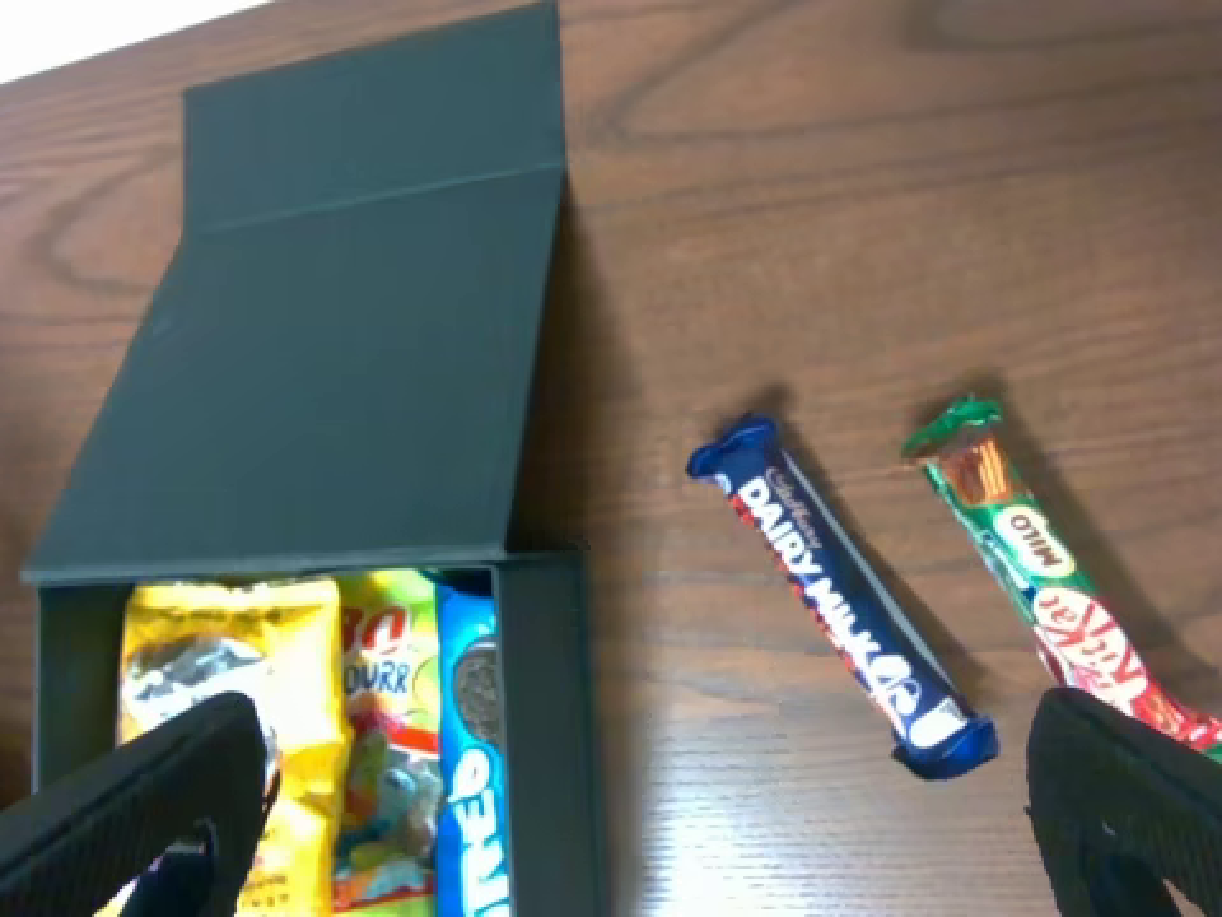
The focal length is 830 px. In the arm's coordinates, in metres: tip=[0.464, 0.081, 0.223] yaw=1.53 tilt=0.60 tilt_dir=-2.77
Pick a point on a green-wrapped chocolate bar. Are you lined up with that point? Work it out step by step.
Green-wrapped chocolate bar: at (1085, 650)
Going straight down, the gripper lands at: (796, 613)
Offset right in the picture ≈ 0.094 m
Offset up in the picture ≈ -0.008 m
Picture right, in the arm's axes = (cos(yaw), sin(yaw)) = (cos(1.53), sin(1.53)) = (0.041, 0.999)
Picture up, in the arm's axes = (-sin(yaw), cos(yaw)) = (-0.999, 0.041)
Move = offset right · picture right + offset up · picture up = 0.094 · (0.041, 0.999) + (-0.008) · (-0.999, 0.041) = (0.012, 0.094) m
Target = tip + move = (0.464, 0.081) + (0.012, 0.094) = (0.476, 0.175) m
Distance to move = √(0.012² + 0.094²) = 0.095 m
Lined up (within 0.02 m)? 0.095 ≥ 0.02, so no
